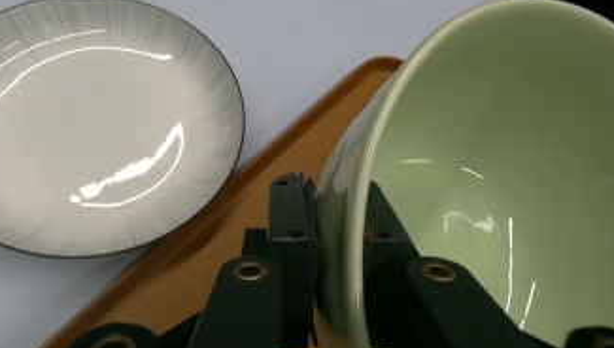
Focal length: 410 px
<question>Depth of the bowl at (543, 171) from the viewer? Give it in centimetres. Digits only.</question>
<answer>15.8</answer>
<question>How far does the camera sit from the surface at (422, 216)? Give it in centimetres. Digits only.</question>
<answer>16.3</answer>
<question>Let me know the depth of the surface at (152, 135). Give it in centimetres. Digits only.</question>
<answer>26.5</answer>
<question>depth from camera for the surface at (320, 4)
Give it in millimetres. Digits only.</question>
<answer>366</answer>
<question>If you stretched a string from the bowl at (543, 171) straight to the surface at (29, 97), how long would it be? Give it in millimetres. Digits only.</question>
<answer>285</answer>
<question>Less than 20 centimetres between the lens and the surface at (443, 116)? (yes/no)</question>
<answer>yes</answer>
